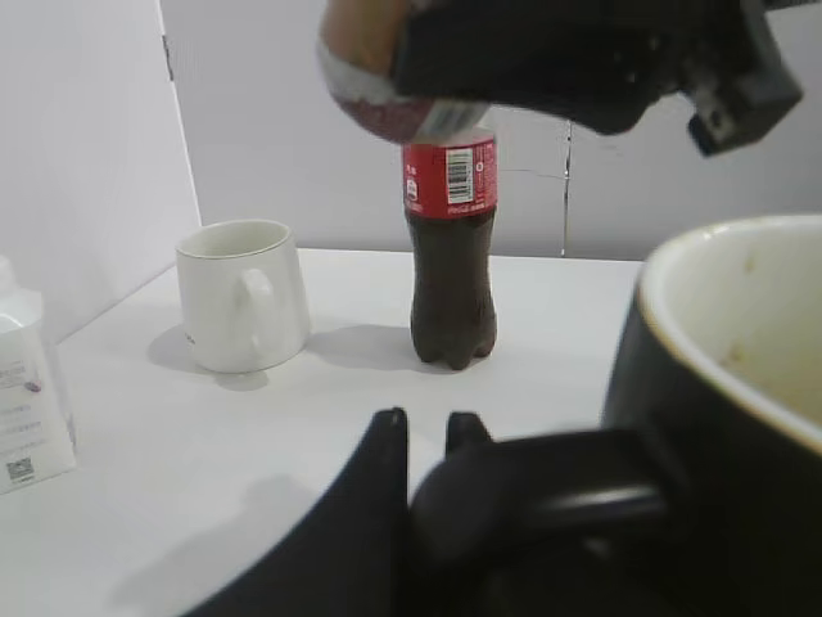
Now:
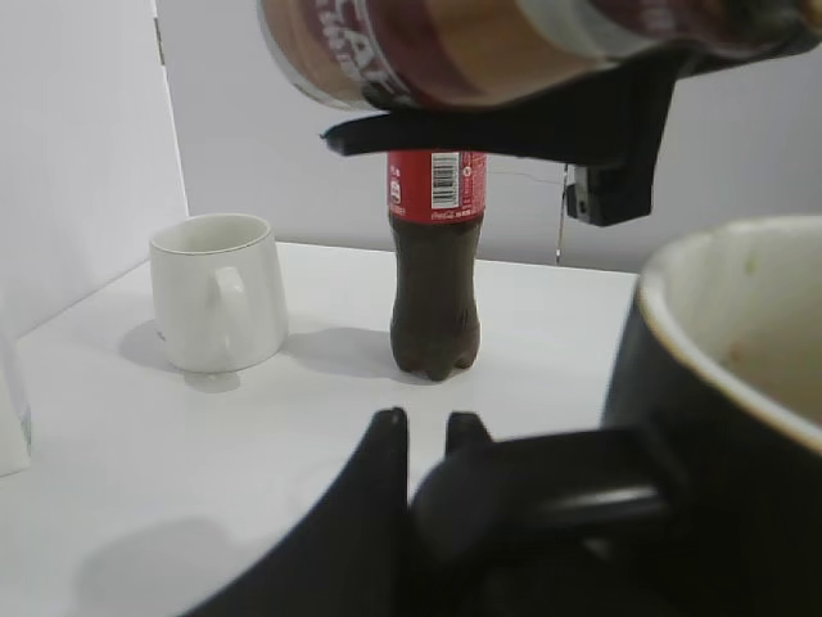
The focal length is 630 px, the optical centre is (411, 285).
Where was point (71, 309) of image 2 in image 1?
[99, 318]
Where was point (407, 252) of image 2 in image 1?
[425, 246]
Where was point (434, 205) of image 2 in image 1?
[450, 199]
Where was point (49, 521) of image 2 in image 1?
[100, 514]
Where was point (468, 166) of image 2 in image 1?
[480, 161]
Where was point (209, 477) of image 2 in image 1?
[249, 468]
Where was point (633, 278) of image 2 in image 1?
[637, 268]
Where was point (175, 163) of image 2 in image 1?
[189, 175]
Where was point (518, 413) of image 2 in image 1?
[538, 396]
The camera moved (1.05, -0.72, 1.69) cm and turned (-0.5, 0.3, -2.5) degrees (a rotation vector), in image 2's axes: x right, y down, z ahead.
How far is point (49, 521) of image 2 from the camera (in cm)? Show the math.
Same point in image 1: (100, 514)
Lens distortion: small
Without the rotation = (100, 514) rotated by (0.5, -0.3, 2.5) degrees = (87, 495)
Parallax in x = 87 - 49 = 38 px
Pixels from centre = 87 - 411 = -324 px
Depth = (focal length * move right - pixels from centre * move ahead) / parallax = (630 * 1.05 - (-324) * 1.69) / 38 = (661.5 - (-547.56)) / 38 = 1209.06 / 38 = 31.8 cm
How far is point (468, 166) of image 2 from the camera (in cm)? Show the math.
Same point in image 1: (480, 161)
Lens distortion: small
Without the rotation = (480, 161) rotated by (0.5, -0.3, 2.5) degrees = (482, 158)
Parallax in x = 482 - 468 = 14 px
Pixels from centre = 482 - 411 = 71 px
Depth = (focal length * move right - pixels from centre * move ahead) / parallax = (630 * 1.05 - 71 * 1.69) / 14 = (661.5 - 119.99) / 14 = 541.51 / 14 = 38.7 cm
